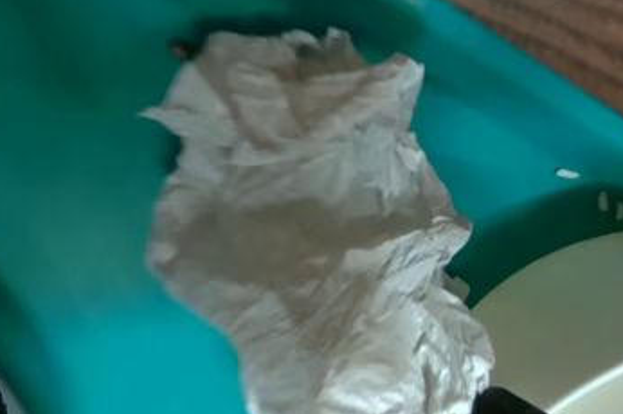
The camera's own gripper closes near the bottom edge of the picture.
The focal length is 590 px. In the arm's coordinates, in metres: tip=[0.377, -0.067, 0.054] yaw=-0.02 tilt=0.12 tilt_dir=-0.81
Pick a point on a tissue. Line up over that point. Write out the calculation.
Tissue: pixel (312, 231)
Where the gripper would land: (224, 310)
Gap right in the picture ≈ 0.017 m
Gap up in the picture ≈ 0.017 m
Picture right, in the arm's axes = (cos(yaw), sin(yaw)) = (cos(-0.02), sin(-0.02)) = (1.000, -0.020)
Picture up, in the arm's axes = (-sin(yaw), cos(yaw)) = (0.020, 1.000)
Move = gap right × picture right + gap up × picture up = 0.017 × (1.000, -0.020) + 0.017 × (0.020, 1.000) = (0.017, 0.017) m
Target = tip + move = (0.377, -0.067) + (0.017, 0.017) = (0.394, -0.050) m
Length of the move = √(0.017² + 0.017²) = 0.024 m
Lined up already (within 0.02 m)? 0.024 ≥ 0.02, so no
